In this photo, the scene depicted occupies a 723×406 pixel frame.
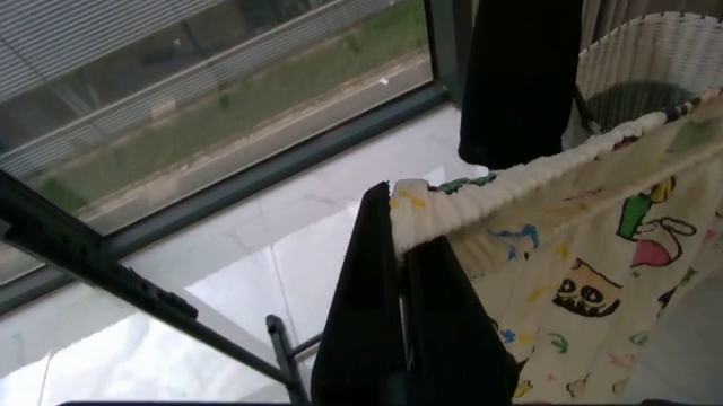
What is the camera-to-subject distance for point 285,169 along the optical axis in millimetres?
1280

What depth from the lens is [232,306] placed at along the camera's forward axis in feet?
3.522

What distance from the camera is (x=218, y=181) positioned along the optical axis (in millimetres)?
1277

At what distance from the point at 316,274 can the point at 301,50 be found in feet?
2.184

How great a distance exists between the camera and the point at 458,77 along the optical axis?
1252 mm

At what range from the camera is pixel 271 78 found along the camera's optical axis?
1110 mm

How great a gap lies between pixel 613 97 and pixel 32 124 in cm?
148.8

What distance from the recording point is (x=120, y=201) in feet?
3.885

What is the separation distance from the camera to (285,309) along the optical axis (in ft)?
3.385

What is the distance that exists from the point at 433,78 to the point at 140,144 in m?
1.002

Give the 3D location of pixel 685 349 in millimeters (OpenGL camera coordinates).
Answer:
(697, -304, -769)

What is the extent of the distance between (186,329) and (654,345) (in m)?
0.945

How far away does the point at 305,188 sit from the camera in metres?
1.274

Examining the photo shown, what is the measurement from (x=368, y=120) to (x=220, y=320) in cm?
81.1

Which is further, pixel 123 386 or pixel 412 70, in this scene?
pixel 412 70

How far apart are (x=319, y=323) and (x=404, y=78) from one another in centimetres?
86.8

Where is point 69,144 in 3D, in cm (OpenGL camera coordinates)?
(-79.6, 16.9, -101.6)

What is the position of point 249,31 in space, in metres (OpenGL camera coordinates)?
(-0.292, 0.478, -1.001)

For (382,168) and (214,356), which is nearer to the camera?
(214,356)

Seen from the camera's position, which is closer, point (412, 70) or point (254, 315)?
point (254, 315)

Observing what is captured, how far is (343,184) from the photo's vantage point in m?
1.250
